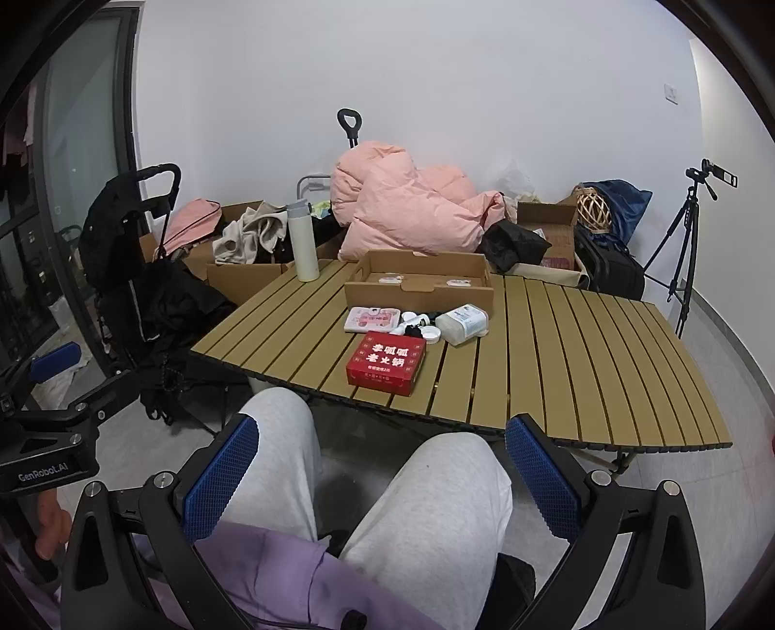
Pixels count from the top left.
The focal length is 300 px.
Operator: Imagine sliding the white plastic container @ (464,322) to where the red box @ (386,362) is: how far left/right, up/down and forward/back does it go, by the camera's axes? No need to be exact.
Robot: 0.14 metres to the left, 0.06 metres down and 0.05 metres back
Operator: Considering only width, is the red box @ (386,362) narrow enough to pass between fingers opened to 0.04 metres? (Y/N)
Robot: N
